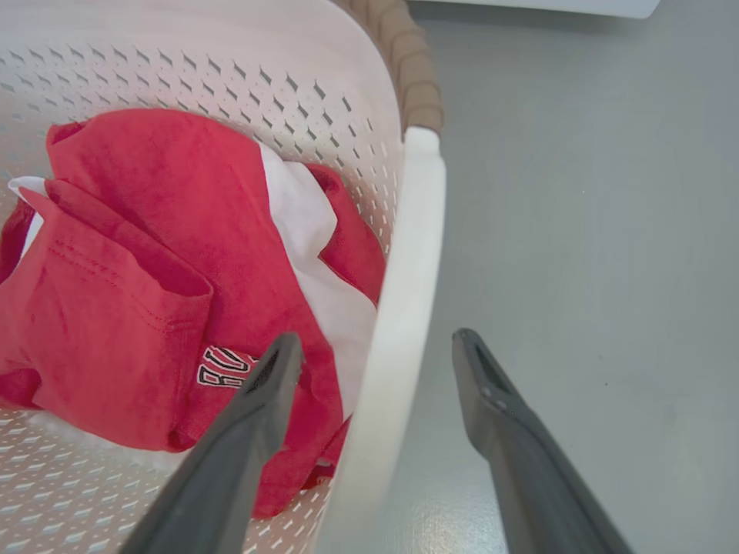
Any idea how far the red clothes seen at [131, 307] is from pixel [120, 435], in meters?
It comes to 0.061 m.
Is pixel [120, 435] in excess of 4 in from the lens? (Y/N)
Y
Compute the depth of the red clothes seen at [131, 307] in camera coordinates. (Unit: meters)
I'd estimate 0.159 m.
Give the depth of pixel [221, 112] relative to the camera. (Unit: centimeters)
About 18.0 cm from the camera.
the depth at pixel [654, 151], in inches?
About 8.7 in.
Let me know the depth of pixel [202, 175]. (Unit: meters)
About 0.177 m from the camera.
